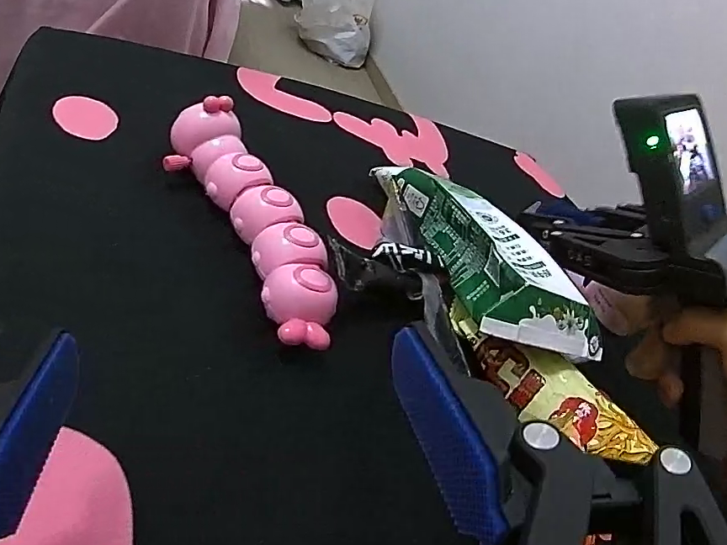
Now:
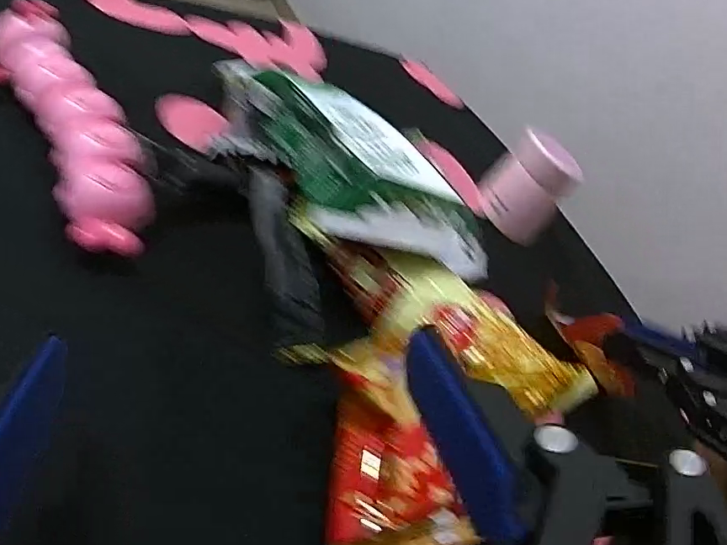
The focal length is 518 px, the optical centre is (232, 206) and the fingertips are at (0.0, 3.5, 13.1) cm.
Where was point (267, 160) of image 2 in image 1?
[426, 262]
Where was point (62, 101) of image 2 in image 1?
[256, 200]
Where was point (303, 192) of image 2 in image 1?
[456, 293]
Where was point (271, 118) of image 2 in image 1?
[422, 219]
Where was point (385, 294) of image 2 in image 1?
[527, 390]
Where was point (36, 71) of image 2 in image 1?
[228, 169]
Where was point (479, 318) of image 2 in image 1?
[597, 408]
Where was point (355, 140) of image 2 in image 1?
[500, 245]
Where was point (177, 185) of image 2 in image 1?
[357, 285]
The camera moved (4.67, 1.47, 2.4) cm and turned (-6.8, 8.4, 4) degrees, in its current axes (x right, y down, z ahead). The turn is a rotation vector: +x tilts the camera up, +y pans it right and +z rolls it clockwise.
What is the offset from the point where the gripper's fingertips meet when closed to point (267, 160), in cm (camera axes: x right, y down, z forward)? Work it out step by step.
Same point in image 1: (426, 262)
Lens distortion: too large to triangulate
Estimated depth ≈ 23.4 cm
Right of the camera = (x − centre x) × depth ÷ focal length = (267 − 232) × 23.4 ÷ 518 = 1.6 cm
Down from the camera = (y − centre y) × depth ÷ focal length = (160 − 206) × 23.4 ÷ 518 = -2.1 cm
From the fingertips = (right, down, depth) − fingertips = (1.6, -2.1, 23.4) − (0.0, 3.5, 13.1) = (1.6, -5.6, 10.3) cm
Is that point where the fingertips would close? no
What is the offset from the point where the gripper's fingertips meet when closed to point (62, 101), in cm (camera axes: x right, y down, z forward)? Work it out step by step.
Same point in image 1: (256, 200)
Lens distortion: too large to triangulate
Estimated depth ≈ 21.2 cm
Right of the camera ≈ -7.3 cm
Down from the camera ≈ -4.5 cm
From the fingertips = (right, down, depth) − fingertips = (-7.3, -4.5, 21.2) − (0.0, 3.5, 13.1) = (-7.3, -8.0, 8.1) cm
Is that point where the fingertips would close? no
